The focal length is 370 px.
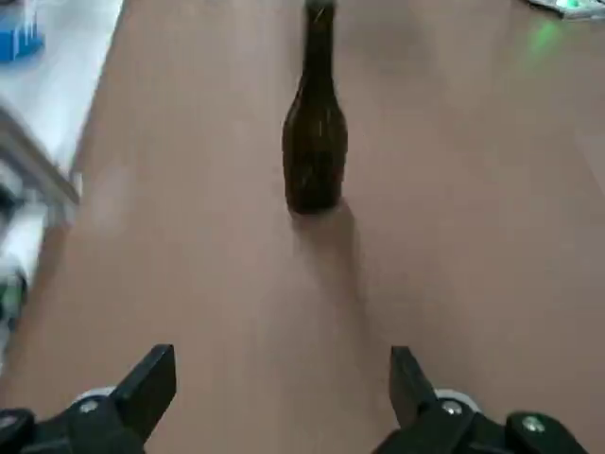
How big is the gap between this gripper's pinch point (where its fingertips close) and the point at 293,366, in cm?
31.6

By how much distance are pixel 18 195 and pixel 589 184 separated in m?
0.894

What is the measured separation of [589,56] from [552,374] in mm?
662

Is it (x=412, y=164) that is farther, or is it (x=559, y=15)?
(x=559, y=15)

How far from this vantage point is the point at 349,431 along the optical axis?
416mm

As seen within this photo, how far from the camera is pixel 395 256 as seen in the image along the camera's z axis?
522 millimetres

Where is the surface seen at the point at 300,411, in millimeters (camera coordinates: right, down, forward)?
(-5, 209, 426)

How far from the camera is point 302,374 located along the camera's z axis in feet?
1.463

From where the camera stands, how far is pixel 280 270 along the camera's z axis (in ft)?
1.677

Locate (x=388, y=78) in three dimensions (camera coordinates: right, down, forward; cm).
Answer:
(16.2, -29.7, 70.4)

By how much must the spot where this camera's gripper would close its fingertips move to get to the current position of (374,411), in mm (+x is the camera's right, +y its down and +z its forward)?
(91, 159, 269)

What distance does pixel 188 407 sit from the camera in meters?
0.427

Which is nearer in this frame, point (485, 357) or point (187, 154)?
point (485, 357)

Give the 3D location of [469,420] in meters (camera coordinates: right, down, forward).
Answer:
(0.041, 0.047, 0.090)

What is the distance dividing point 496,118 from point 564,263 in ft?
0.929

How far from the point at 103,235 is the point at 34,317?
135 millimetres

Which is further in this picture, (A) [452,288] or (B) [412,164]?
(B) [412,164]

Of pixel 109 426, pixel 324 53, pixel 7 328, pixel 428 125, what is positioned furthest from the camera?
pixel 428 125

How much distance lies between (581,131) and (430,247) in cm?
37.8

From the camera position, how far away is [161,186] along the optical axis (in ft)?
1.898

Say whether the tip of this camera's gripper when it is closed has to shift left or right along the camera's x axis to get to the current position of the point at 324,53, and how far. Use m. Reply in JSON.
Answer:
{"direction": "right", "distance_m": 0.029}

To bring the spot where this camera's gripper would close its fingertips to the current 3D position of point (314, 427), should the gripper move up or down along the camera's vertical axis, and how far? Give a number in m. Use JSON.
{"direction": "down", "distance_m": 0.172}

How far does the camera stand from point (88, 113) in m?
0.656

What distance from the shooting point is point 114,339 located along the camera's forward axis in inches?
18.25

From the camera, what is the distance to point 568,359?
0.454 metres

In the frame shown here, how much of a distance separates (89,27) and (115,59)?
13.5cm

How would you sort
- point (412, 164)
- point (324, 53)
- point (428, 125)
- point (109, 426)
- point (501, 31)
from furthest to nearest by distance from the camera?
point (501, 31) → point (428, 125) → point (412, 164) → point (324, 53) → point (109, 426)
